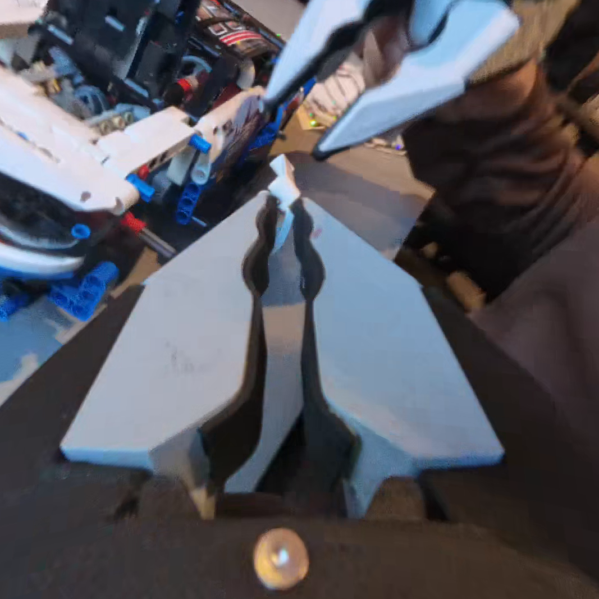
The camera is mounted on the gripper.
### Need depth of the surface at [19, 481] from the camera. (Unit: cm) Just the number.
6.3

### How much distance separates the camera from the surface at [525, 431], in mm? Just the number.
72

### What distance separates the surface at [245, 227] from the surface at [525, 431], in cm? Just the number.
7.3

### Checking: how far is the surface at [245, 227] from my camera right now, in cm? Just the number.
11.2

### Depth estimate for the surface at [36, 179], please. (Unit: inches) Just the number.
4.6

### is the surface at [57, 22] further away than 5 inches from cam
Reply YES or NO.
YES

